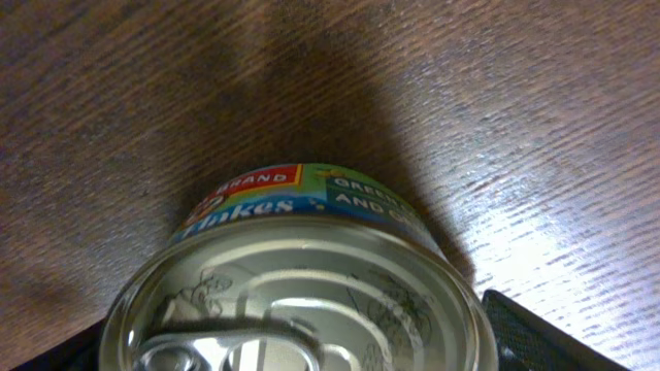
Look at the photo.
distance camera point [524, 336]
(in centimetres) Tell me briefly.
Point [524, 336] lies at roughly 6.8 cm from the camera.
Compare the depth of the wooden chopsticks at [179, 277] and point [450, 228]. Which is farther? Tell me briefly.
The camera can't see the wooden chopsticks from here.
